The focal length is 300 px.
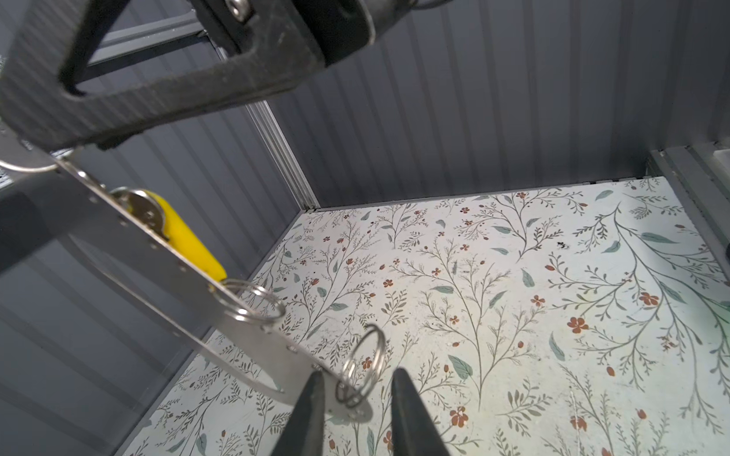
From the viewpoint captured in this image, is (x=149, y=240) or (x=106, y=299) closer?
(x=149, y=240)

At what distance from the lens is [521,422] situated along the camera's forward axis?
296 mm

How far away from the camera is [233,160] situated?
2.172 ft

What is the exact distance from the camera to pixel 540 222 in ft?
1.54

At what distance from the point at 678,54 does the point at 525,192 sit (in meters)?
0.25

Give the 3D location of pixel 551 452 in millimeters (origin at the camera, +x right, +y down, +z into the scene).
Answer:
(164, 184, 273)

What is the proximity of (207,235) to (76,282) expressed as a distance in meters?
0.21

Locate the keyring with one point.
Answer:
[200, 254]

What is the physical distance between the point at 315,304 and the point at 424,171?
360mm

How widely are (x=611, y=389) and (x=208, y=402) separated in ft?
1.65

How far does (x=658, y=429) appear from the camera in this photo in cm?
25.9

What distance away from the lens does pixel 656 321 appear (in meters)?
0.32

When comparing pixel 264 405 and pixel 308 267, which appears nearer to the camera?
pixel 264 405

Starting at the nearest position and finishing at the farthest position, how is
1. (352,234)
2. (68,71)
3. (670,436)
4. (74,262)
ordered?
(68,71) → (670,436) → (74,262) → (352,234)

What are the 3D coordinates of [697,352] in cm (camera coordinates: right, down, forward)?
(30.7, 10.7, 28.7)

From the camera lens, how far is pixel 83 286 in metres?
0.43

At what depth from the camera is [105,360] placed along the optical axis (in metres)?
0.45

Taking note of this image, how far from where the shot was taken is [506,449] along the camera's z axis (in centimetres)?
28.5
